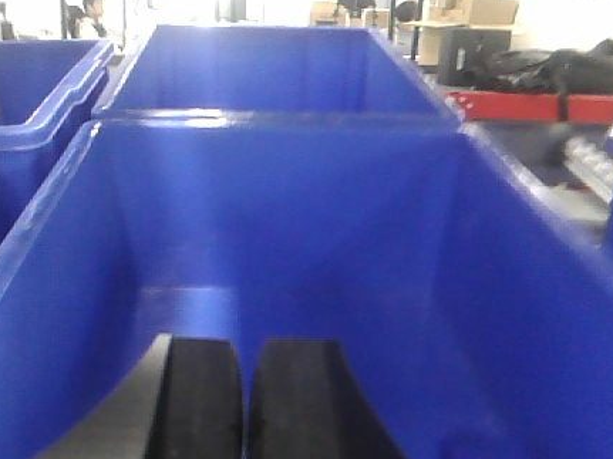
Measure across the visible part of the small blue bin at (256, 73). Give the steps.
Actual size ≈ 33.0 cm
Edge pixels: (121, 70), (421, 77)
Apparent size = √((421 - 121)² + (77 - 70)²) = 300 px
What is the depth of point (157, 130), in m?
0.619
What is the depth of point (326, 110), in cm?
106.9
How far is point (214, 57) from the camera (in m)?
1.069
